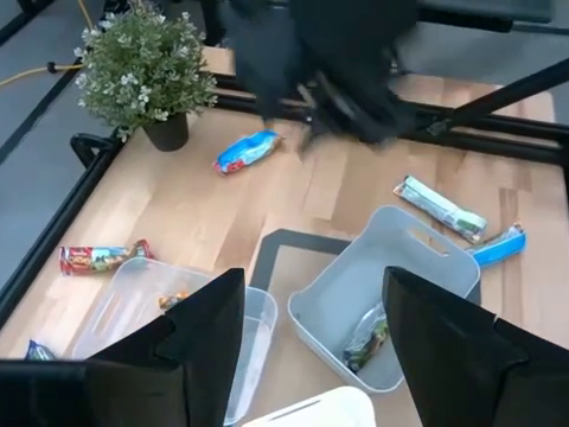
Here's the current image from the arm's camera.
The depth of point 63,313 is 497 mm.
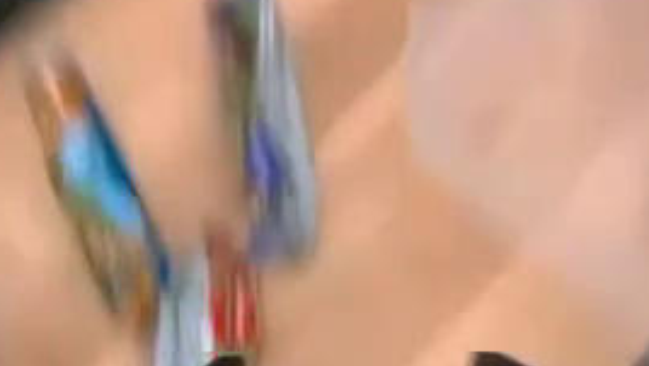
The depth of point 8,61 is 358 mm.
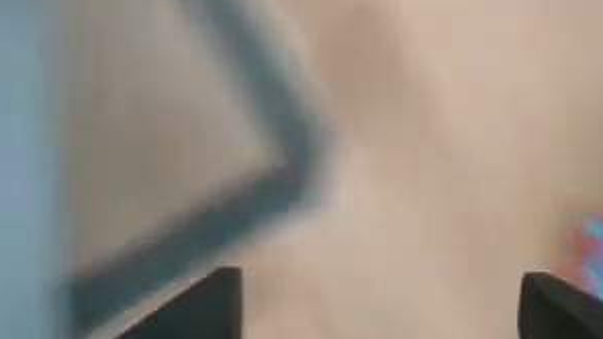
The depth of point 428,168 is 319 mm.
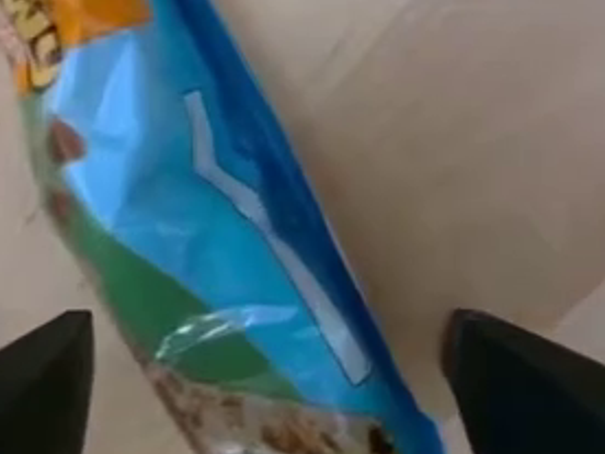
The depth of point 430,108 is 106 mm.
